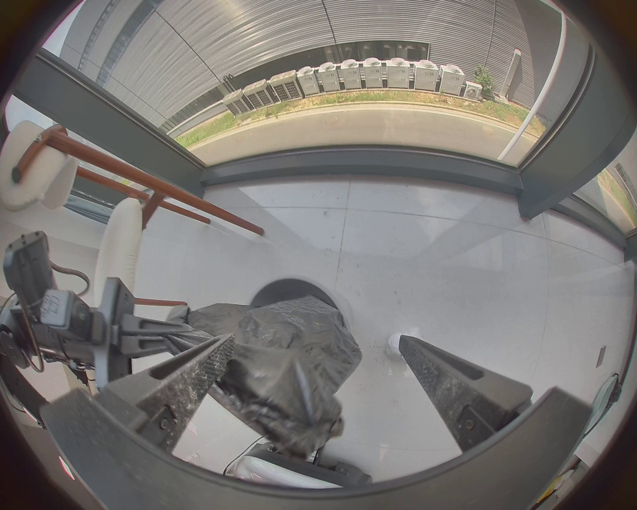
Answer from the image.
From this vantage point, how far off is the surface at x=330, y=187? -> Approximately 60.1 centimetres
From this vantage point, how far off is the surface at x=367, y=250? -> Approximately 52.5 centimetres
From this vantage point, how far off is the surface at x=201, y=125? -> Approximately 53.5 centimetres
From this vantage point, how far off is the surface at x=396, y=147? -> Approximately 49.4 centimetres
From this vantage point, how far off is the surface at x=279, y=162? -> Approximately 62.3 centimetres
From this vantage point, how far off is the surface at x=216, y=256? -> Approximately 70.2 centimetres
